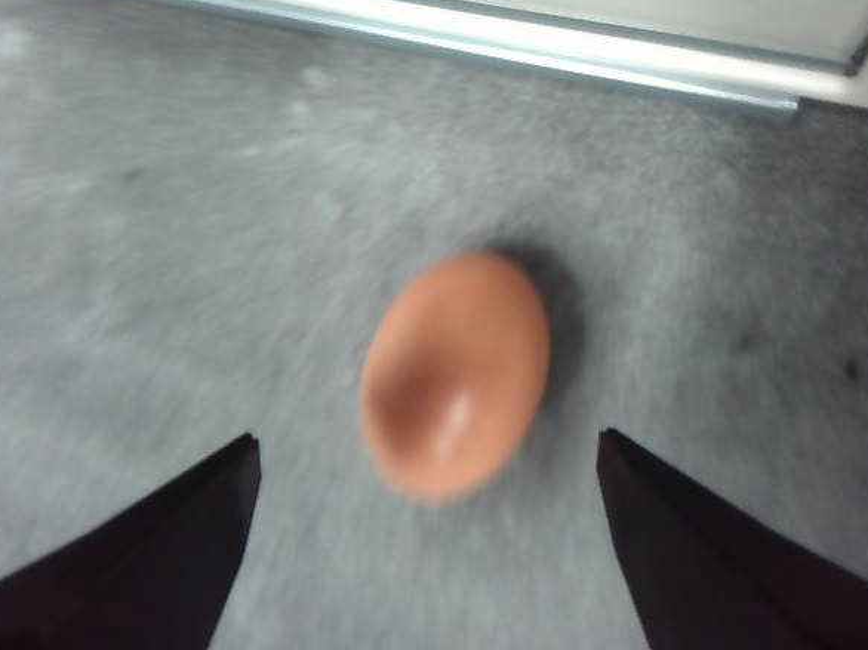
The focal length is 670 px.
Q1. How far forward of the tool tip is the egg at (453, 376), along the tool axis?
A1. 2.7 cm

